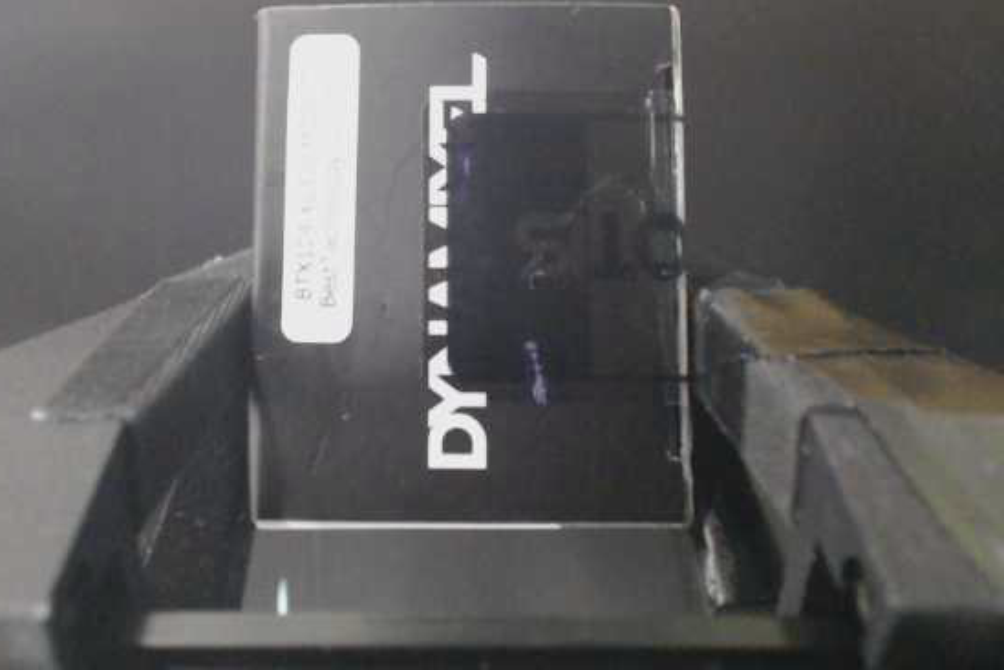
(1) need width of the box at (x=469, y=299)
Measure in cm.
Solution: 4.6cm
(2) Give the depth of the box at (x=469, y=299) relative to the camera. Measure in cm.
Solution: 12.9cm
